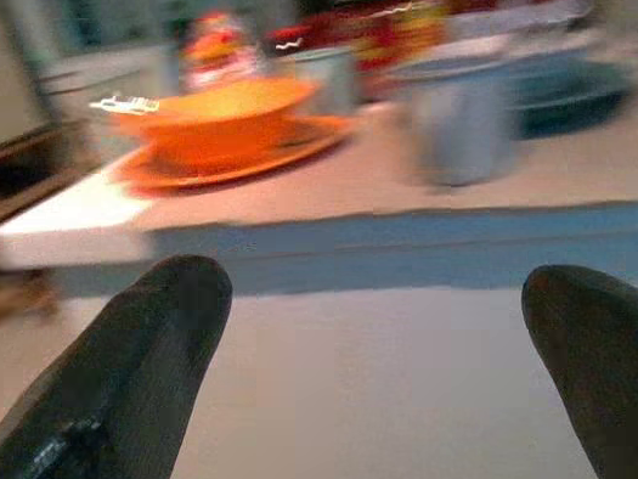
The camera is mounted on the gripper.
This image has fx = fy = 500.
Operator: So is the grey mug located at x=462, y=123 further from the camera than 0.4m, would you say?
Robot: No.
Operator: Give me the direct distance from the orange plate located at x=238, y=158 to the spot at pixel x=192, y=302. I need it in m. No need to be exact. Tell me briefly.
Robot: roughly 0.37m
Operator: Please tell me the depth of the spot at pixel x=278, y=377 as seen from the camera. I need it in m. No need to be exact. Tell me briefly.
Robot: Close to 0.46m.
Operator: Is the orange plate located at x=238, y=158 in front of the spot at pixel x=469, y=111, as seen from the camera?
Robot: No.
Operator: Next, the distance between the spot at pixel x=577, y=276 and the grey mug located at x=462, y=123. I need it in m. No need to be exact. Tell me briefly.
Robot: roughly 0.25m
Operator: What's the 3D distance the spot at pixel x=469, y=111 to the spot at pixel x=278, y=377 in m? No need to be exact. Tell me briefly.
Robot: Looks like 0.29m.
